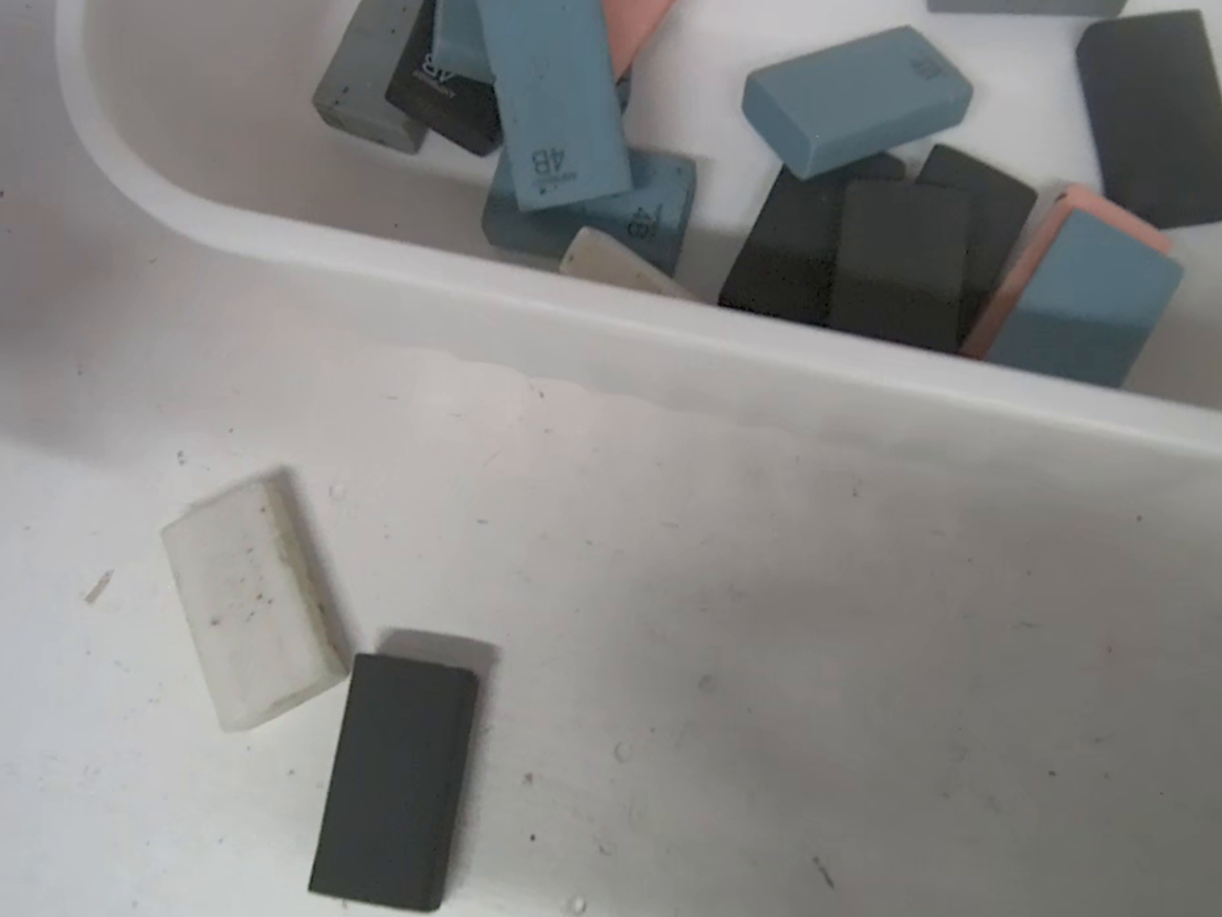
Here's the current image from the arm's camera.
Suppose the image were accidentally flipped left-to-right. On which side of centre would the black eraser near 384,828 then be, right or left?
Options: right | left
right
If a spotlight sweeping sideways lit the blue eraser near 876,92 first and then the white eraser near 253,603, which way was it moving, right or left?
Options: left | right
left
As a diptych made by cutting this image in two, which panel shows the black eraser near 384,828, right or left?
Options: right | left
left
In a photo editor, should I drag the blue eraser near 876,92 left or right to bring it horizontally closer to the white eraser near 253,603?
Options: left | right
left
